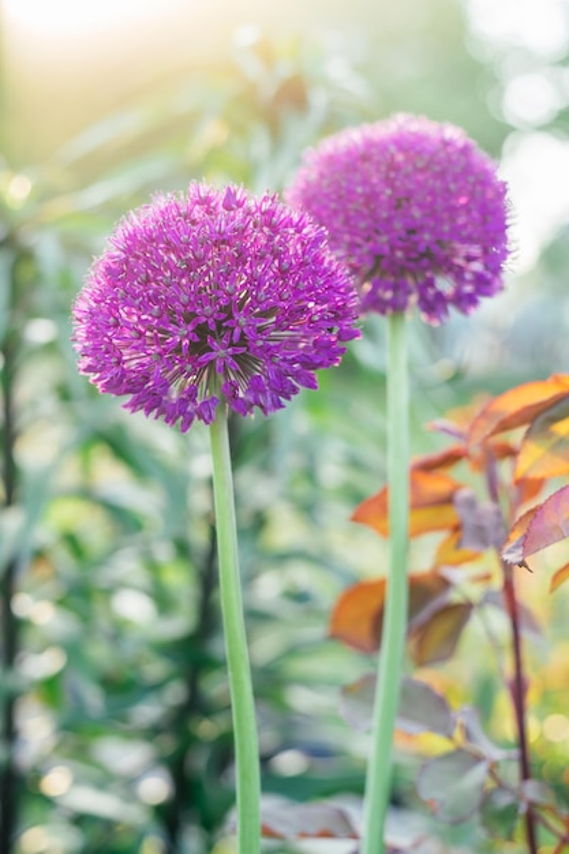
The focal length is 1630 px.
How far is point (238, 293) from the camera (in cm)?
52.9
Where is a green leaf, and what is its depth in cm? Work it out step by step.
Pixel: (410, 707)
Edge pixels: (341, 699), (453, 716)
Span in the image = √((453 − 341)² + (716 − 699)²) = 113 px
Real span ≈ 4.6 cm
Depth = focal length × real span ÷ span in the image = 1630 × 4.6 ÷ 113 = 66.4 cm
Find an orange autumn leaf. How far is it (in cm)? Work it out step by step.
Pixel: (370, 609)
Edge pixels: (329, 630), (445, 579)
Span in the image = √((445 − 329)² + (630 − 579)²) = 127 px
Real span ≈ 5.4 cm
Depth = focal length × real span ÷ span in the image = 1630 × 5.4 ÷ 127 = 69.3 cm
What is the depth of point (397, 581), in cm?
59.5
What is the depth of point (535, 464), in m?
0.599
